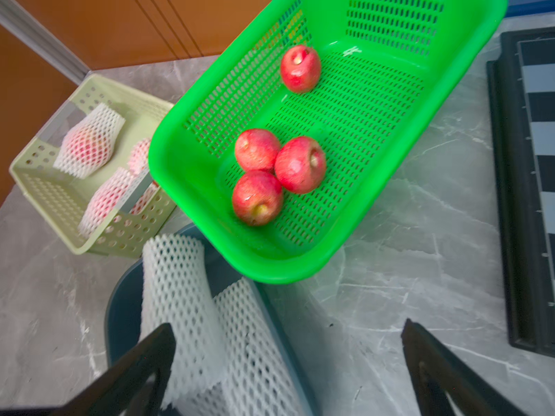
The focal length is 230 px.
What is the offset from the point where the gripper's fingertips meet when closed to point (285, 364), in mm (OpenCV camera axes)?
(2, 78, 110)

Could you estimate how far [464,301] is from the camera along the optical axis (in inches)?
8.49

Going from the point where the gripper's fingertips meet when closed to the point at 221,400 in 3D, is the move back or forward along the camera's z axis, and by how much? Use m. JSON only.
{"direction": "forward", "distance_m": 0.112}

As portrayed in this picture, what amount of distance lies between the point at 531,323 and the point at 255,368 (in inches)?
8.82

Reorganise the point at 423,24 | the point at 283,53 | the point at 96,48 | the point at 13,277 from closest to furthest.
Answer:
1. the point at 423,24
2. the point at 283,53
3. the point at 13,277
4. the point at 96,48

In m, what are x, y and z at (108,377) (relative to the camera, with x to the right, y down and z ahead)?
(-0.049, 0.046, 0.071)

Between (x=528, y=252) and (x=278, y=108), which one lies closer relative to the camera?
(x=528, y=252)

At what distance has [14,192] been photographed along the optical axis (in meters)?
0.552

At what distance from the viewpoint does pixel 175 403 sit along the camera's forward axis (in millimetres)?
212

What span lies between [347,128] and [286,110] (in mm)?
107

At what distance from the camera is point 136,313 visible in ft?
0.939

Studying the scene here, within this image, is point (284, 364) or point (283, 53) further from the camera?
point (283, 53)

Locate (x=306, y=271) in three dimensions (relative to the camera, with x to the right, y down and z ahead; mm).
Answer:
(23, 45, 180)

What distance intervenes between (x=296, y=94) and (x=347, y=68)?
0.087 metres

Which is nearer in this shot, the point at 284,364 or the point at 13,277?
the point at 284,364

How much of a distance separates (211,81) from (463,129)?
1.065 feet

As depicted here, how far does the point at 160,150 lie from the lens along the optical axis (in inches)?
11.50

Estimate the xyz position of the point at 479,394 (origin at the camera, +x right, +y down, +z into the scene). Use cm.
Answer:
(5.2, 4.5, 5.9)

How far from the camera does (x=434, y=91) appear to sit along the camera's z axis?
0.637 feet

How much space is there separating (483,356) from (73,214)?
54.7 centimetres

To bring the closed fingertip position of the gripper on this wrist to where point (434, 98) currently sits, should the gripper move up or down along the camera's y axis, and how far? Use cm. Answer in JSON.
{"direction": "up", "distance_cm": 13.6}

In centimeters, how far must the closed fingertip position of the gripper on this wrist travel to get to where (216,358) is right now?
15.2

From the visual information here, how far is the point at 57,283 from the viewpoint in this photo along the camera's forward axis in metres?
0.404

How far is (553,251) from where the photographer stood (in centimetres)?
17.8

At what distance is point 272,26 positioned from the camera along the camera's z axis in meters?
0.330

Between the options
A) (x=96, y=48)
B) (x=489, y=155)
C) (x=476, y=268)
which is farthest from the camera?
(x=96, y=48)

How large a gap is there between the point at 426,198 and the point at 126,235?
0.382 metres
